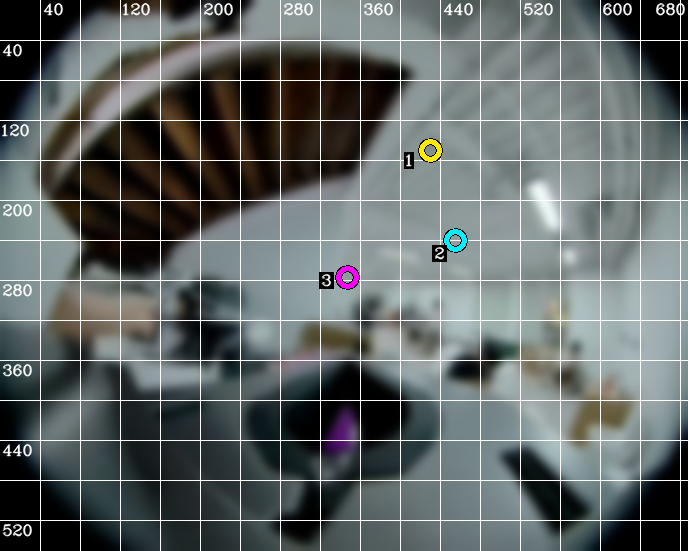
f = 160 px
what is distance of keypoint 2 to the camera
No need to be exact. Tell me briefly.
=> Its depth is about 10 ft.
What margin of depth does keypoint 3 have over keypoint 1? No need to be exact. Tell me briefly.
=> Keypoint 3 is farther by 14 ft.
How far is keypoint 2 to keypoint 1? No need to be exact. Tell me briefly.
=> My estimate is 8 ft.
